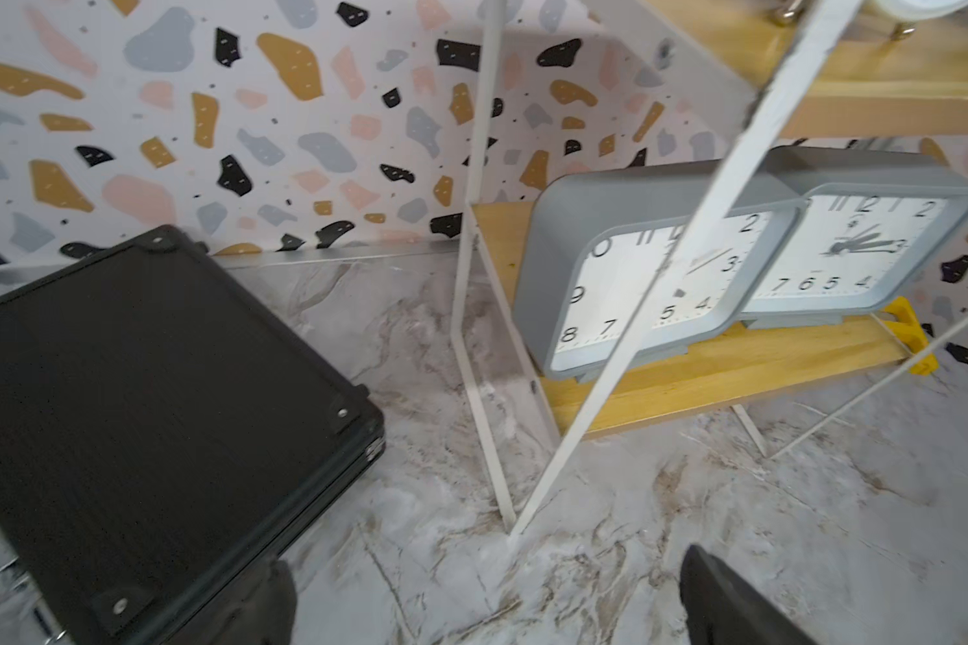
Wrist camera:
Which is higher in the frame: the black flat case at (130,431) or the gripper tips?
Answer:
The black flat case at (130,431).
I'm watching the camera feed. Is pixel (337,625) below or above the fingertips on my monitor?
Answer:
Below.
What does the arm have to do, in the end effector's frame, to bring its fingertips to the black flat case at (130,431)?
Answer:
Left by 24.5 cm; down by 10.3 cm; forward by 17.5 cm.
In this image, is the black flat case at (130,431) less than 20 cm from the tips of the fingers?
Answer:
Nope.
